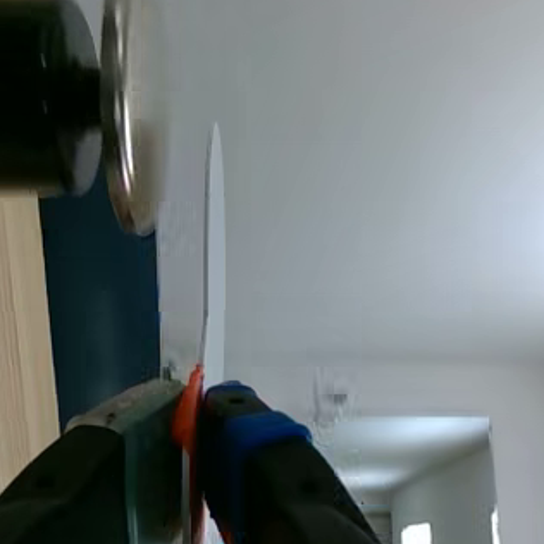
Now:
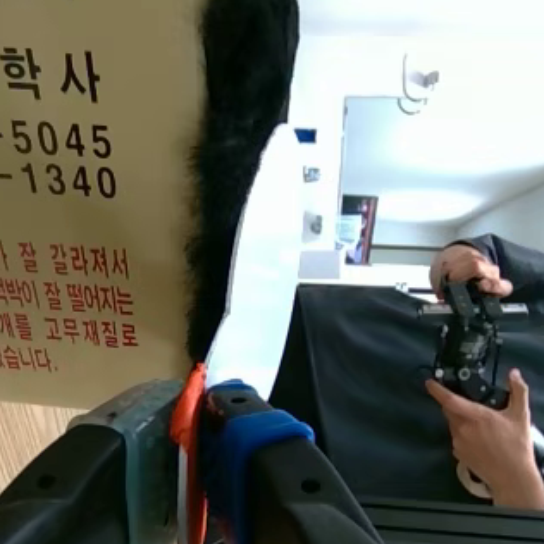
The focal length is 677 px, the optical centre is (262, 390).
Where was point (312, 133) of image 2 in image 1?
hidden
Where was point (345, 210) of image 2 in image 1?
hidden
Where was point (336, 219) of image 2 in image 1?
hidden
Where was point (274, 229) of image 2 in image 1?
out of view
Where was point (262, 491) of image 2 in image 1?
on the gripper
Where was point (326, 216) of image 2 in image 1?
hidden
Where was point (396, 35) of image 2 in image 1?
[306, 362]
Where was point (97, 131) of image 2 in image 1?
out of view
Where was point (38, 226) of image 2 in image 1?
out of view
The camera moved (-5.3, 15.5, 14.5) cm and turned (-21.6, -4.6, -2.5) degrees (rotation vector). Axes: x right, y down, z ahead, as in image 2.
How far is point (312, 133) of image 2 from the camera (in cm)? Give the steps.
Match in image 1: hidden, so can't triangulate
Estimated depth ≈ 247.3 cm
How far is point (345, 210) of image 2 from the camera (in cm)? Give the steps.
Match in image 1: hidden, so can't triangulate
Estimated depth ≈ 268.9 cm
